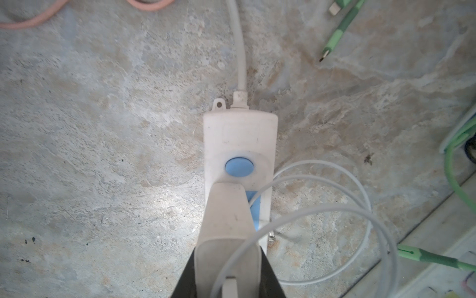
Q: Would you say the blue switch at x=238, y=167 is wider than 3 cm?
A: No.
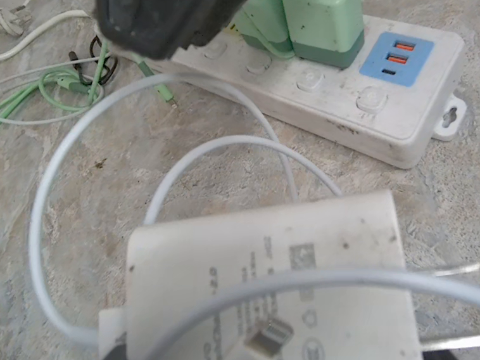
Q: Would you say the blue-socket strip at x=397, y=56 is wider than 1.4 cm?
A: Yes.
